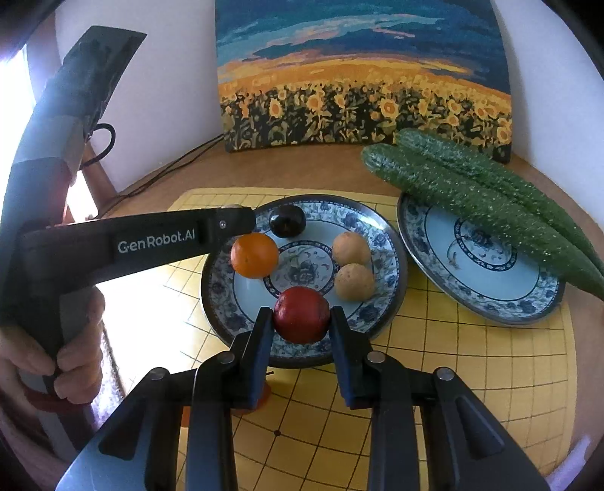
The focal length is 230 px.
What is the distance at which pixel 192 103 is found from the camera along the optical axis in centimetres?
36.2

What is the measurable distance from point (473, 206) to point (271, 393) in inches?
7.25

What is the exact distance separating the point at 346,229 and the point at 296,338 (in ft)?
0.364

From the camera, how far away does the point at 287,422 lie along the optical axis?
0.105 metres

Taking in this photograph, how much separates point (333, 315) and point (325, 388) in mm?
49

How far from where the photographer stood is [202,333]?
150mm

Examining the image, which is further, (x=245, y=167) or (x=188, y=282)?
(x=245, y=167)

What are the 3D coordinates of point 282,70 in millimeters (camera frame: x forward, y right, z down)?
(276, -31, -282)

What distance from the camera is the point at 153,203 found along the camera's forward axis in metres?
0.310

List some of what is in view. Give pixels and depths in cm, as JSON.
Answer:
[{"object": "dark plum", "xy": [288, 221], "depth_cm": 17.6}, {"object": "red fruit", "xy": [301, 314], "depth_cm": 10.3}]

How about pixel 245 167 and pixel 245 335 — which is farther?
pixel 245 167

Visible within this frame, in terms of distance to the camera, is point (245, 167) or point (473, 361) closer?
point (473, 361)

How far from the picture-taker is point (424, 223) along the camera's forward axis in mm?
176

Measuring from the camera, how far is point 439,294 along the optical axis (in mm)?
141

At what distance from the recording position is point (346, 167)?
0.273 m

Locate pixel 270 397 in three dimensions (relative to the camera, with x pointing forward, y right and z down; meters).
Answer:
(0.117, -0.019, 0.084)

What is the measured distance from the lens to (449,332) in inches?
4.80

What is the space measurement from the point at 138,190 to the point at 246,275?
1.281 feet
